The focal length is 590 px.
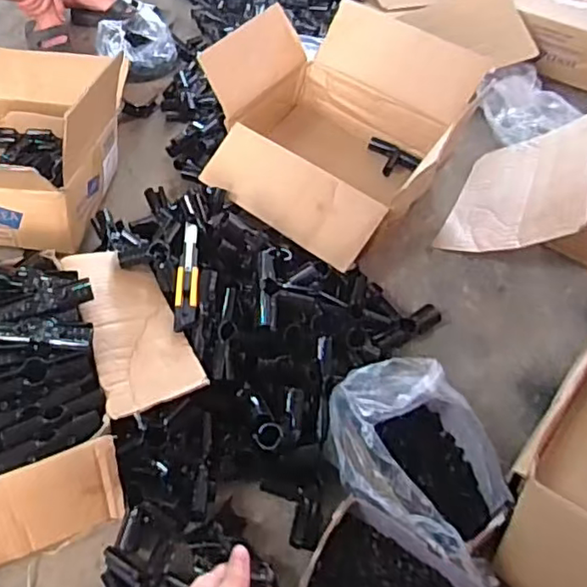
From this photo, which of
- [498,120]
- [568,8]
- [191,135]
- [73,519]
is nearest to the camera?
[73,519]

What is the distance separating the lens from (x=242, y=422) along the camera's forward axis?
2.775 ft

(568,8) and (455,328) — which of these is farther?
(568,8)

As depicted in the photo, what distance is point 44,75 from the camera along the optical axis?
112.5 cm

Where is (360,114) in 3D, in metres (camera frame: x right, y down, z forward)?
(0.136, -0.393, 1.290)

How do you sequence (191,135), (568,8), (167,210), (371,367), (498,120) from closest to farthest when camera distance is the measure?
(371,367)
(167,210)
(191,135)
(498,120)
(568,8)

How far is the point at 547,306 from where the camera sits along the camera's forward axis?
46.47 inches

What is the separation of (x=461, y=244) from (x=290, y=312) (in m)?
0.420

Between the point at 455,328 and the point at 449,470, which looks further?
the point at 455,328

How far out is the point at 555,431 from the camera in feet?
3.124

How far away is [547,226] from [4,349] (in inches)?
34.53

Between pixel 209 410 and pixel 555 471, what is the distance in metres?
0.468

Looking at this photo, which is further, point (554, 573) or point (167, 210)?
point (167, 210)

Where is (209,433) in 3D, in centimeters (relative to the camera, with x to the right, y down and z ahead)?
(-12.3, 18.0, 84.0)

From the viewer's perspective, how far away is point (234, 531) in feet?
2.725

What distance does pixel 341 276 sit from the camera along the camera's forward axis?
3.463ft

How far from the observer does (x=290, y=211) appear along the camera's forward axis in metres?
1.044

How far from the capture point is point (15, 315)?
2.454ft

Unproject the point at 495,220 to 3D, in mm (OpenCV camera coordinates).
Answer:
(348, -147, 1182)

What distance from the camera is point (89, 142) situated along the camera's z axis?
0.933 metres

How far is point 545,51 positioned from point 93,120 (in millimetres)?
1187

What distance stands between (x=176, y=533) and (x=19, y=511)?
198 mm

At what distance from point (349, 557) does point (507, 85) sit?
3.765 feet
